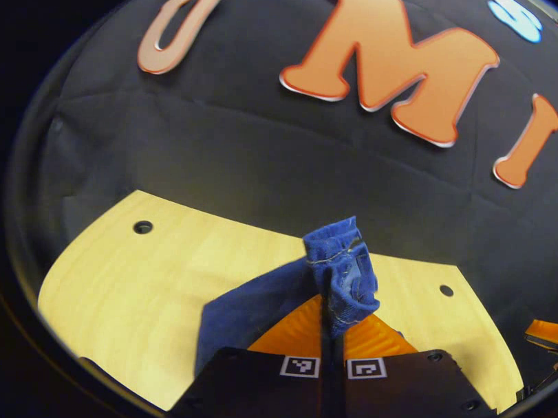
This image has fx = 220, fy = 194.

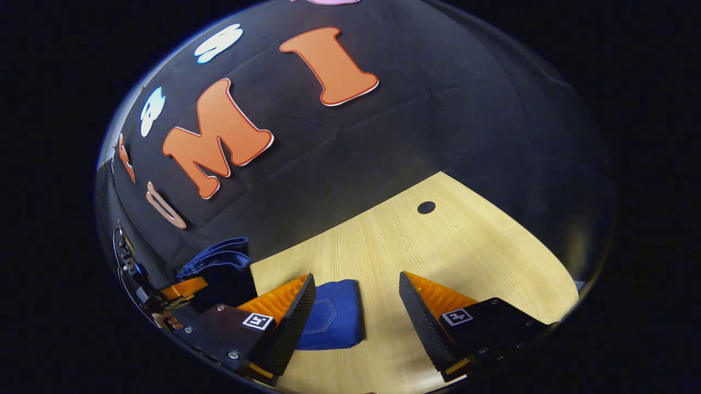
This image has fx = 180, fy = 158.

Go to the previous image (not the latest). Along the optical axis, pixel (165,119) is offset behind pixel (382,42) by 18.1 centimeters.
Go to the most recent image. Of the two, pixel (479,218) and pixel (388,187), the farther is pixel (388,187).
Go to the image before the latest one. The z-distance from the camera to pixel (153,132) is 42.5 centimeters.
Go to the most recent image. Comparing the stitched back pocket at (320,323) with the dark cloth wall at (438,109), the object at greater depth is the dark cloth wall.
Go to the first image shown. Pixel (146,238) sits 46.1 centimeters from the camera.
